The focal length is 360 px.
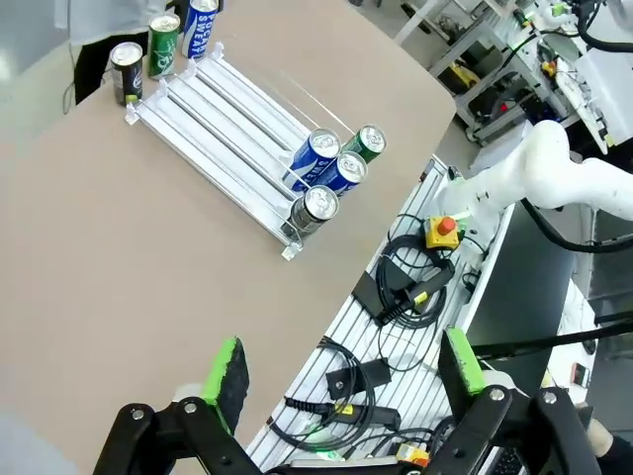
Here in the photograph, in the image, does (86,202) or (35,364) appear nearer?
(35,364)

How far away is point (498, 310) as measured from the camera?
885mm

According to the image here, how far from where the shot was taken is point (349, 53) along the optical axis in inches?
31.60

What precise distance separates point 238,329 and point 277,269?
0.117 m

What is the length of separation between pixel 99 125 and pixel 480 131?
8.000 ft

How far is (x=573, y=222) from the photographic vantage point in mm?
2890

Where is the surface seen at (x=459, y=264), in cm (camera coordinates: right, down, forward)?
(40.3, 6.4, 95.0)

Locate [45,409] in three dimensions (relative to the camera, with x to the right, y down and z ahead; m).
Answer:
(-0.402, 0.249, 0.381)

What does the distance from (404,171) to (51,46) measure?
6.298 feet

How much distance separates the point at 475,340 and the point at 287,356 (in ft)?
1.734

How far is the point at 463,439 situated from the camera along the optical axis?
0.078 m

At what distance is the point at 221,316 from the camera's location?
0.531m

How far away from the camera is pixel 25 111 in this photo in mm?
1213

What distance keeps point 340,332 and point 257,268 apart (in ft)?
0.942

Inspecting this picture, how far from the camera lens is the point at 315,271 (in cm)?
61.4

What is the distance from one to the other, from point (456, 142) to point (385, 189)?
6.241 feet

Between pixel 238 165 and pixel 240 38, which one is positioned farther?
pixel 240 38

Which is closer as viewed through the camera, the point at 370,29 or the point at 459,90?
the point at 370,29

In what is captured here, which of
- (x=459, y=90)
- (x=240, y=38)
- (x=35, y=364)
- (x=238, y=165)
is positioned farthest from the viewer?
(x=459, y=90)

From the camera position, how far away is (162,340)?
0.486 meters

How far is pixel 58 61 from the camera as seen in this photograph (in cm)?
132.8

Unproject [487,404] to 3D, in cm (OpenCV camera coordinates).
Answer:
(4.9, 4.7, 8.8)

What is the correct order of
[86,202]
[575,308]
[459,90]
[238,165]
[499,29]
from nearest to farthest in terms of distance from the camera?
[86,202], [238,165], [575,308], [499,29], [459,90]
